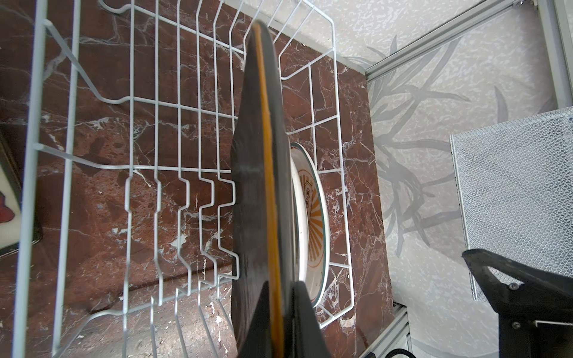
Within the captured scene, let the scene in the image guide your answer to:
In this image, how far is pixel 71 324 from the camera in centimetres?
20.7

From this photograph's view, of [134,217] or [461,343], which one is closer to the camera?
[134,217]

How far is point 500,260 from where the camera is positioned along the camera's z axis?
148mm

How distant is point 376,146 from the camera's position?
0.706 metres

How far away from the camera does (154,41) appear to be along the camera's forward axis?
11.01 inches

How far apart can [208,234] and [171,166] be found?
0.105 m

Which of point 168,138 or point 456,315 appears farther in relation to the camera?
point 456,315

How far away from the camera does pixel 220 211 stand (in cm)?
31.3

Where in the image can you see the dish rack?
(28, 186)

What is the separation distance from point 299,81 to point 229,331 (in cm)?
46.0

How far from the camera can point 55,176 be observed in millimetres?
210

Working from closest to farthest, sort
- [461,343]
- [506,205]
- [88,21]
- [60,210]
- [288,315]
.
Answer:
[288,315] → [60,210] → [88,21] → [506,205] → [461,343]

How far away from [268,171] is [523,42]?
2.310 ft

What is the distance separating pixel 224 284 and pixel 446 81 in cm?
70.7

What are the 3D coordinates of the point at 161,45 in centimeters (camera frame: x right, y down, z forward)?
(-17.6, -17.6, 28.4)

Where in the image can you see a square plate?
(257, 186)

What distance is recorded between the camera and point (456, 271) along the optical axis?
1.791 feet

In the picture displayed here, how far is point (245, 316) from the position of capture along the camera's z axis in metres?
0.169

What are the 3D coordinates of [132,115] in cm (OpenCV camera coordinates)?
(-19.4, -7.4, 25.3)
